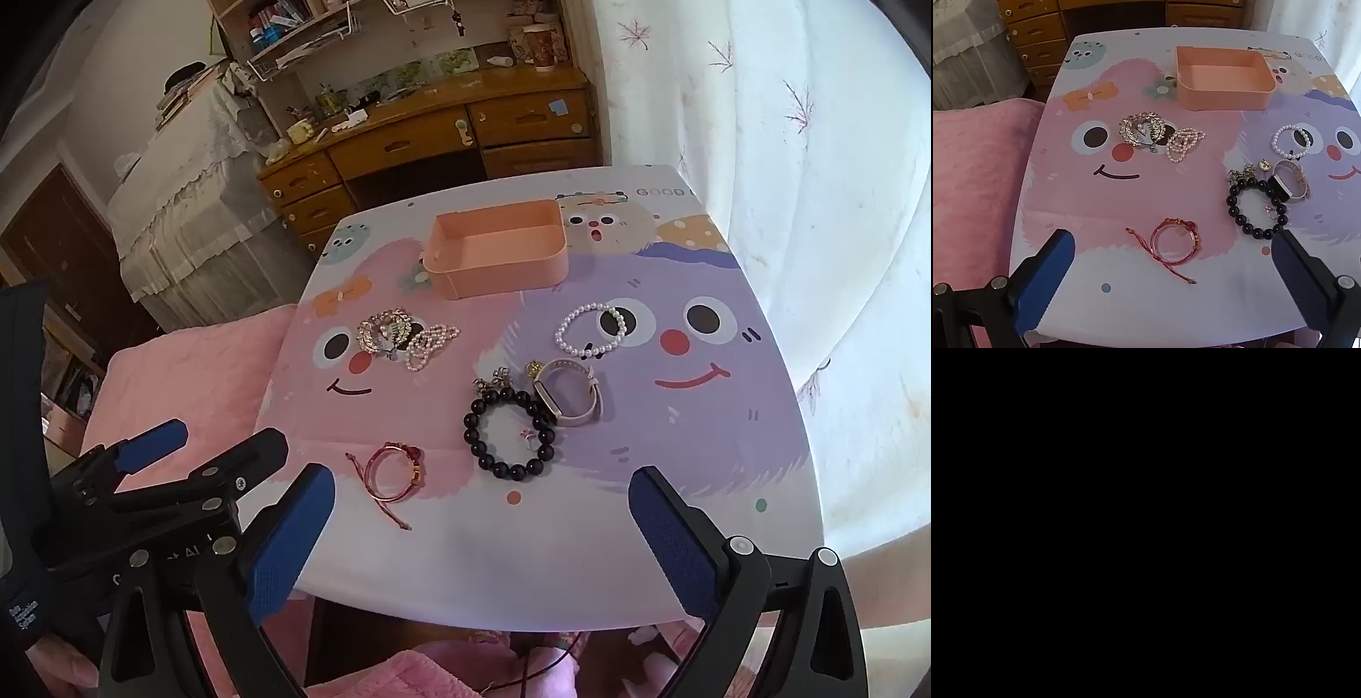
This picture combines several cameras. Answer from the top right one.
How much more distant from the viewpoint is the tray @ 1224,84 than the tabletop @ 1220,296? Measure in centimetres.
Relative to the camera, the tray @ 1224,84 is deeper than the tabletop @ 1220,296 by 15.9 cm.
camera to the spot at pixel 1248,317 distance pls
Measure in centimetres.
Seen from the camera, the spot at pixel 1248,317 lies at a depth of 25.2 cm.
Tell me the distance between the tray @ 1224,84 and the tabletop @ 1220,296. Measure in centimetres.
The direct distance between the tray @ 1224,84 and the tabletop @ 1220,296 works out to 37.2 cm.
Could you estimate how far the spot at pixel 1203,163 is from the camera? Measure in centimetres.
The depth of the spot at pixel 1203,163 is 35.8 cm.
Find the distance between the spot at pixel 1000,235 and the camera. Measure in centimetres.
From the viewpoint of this photo, the spot at pixel 1000,235 is 51.2 cm away.
